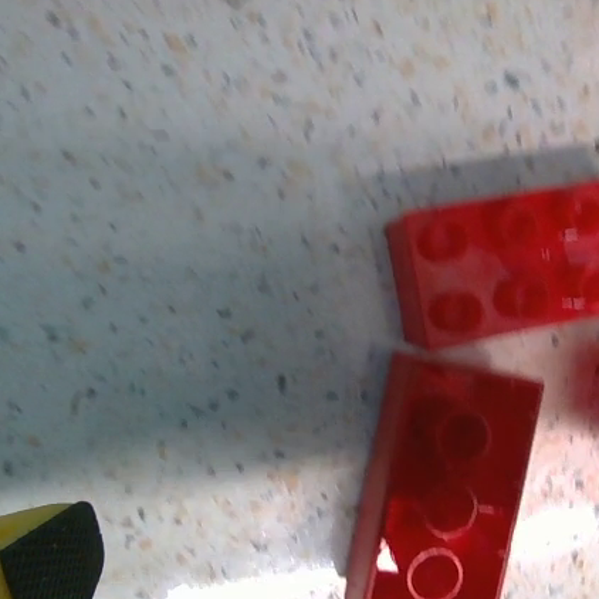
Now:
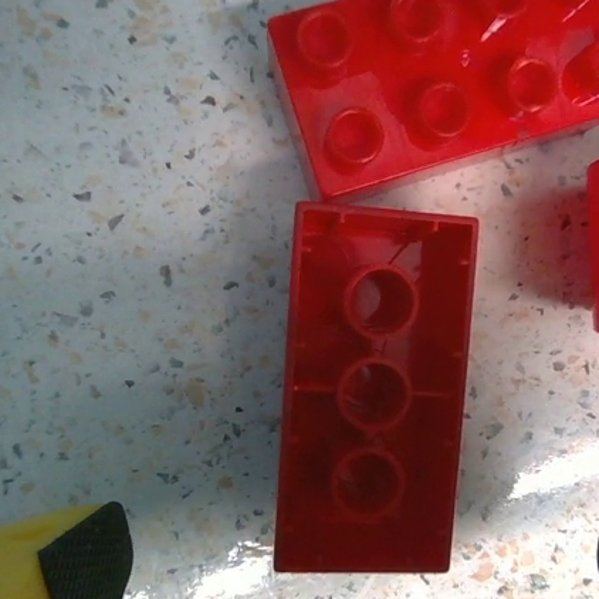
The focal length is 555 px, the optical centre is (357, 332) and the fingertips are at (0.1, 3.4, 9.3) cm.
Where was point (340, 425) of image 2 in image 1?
[419, 529]
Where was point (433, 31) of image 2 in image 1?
[527, 237]
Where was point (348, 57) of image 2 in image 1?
[462, 250]
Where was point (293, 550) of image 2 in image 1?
out of view
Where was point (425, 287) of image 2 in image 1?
[497, 429]
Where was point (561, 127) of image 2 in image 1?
out of view
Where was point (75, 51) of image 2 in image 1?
[236, 199]
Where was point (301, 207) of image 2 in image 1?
[411, 360]
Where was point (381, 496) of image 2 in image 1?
[443, 587]
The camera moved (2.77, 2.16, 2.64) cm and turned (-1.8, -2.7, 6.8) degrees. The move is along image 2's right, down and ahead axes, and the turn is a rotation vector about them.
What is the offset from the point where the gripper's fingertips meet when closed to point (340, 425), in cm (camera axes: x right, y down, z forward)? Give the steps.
Match in image 1: (419, 529)
Lens distortion: small
Without the rotation = (419, 529) rotated by (1.8, 2.7, -6.8) degrees = (467, 501)
Disparity in x = 467 − 340 = 127 px
Pixels from centre = 467 − 357 = 110 px
Depth = (focal length × move right − pixels from centre × move ahead) ÷ disparity = (555 × 2.77 − 110 × 2.64) ÷ 127 = (1537.35 − 290.4) ÷ 127 = 1246.95 ÷ 127 = 9.8 cm
Right of the camera = (x − centre x) × depth ÷ focal length = (340 − 357) × 9.8 ÷ 555 = -0.3 cm
Down from the camera = (y − centre y) × depth ÷ focal length = (425 − 332) × 9.8 ÷ 555 = 1.6 cm
Offset = (right, down, depth) − fingertips = (-0.3, 1.6, 9.8) − (0.1, 3.4, 9.3) = (-0.4, -1.8, 0.5) cm
Would the fingertips close on that exact spot? maybe
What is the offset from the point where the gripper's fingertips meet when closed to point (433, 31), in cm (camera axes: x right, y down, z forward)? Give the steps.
Match in image 1: (527, 237)
Lens distortion: small
Without the rotation = (527, 237) rotated by (1.8, 2.7, -6.8) degrees = (543, 196)
Disparity in y = 196 − 31 = 165 px
Pixels from centre = 196 − 332 = -136 px
Depth = (focal length × move down − pixels from centre × move ahead) ÷ disparity = (555 × 2.16 − (-136) × 2.64) ÷ 165 = (1198.8 − (-359.04)) ÷ 165 = 1557.84 ÷ 165 = 9.4 cm
Right of the camera = (x − centre x) × depth ÷ focal length = (433 − 357) × 9.4 ÷ 555 = 1.3 cm
Down from the camera = (y − centre y) × depth ÷ focal length = (31 − 332) × 9.4 ÷ 555 = -5.1 cm
Offset = (right, down, depth) − fingertips = (1.3, -5.1, 9.4) − (0.1, 3.4, 9.3) = (1.2, -8.5, 0.1) cm
Would the fingertips close on that exact spot? no
